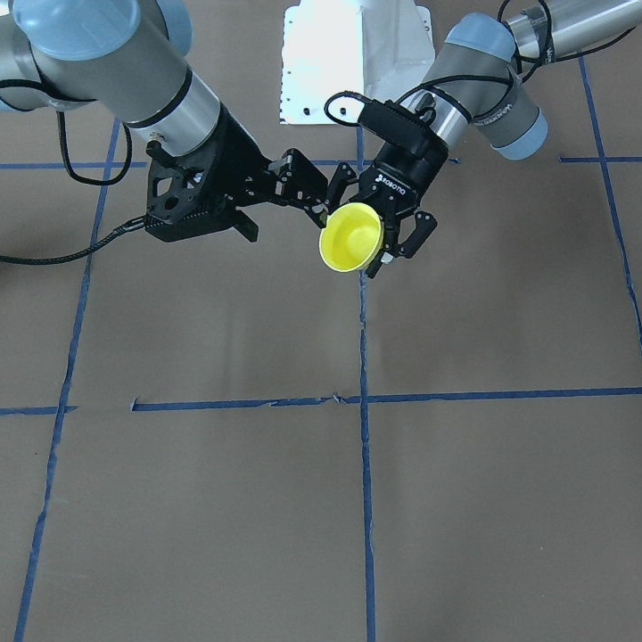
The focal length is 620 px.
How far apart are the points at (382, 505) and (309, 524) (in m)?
0.094
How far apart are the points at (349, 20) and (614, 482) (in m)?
0.763
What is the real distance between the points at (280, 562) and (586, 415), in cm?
44.1
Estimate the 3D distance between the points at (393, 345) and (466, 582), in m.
0.323
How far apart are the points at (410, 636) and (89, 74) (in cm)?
65.7
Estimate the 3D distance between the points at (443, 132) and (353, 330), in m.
0.305
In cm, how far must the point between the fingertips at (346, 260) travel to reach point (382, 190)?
9.7
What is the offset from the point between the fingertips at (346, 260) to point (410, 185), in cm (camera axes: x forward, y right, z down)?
-2.5, 7.9, -8.7
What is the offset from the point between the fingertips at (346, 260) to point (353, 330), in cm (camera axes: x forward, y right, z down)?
11.6, -0.1, 8.7
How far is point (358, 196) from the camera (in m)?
0.745
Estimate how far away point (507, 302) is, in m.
0.907
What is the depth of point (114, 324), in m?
0.864
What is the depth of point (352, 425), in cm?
81.7
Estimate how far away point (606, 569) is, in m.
0.760
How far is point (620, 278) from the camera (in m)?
0.930
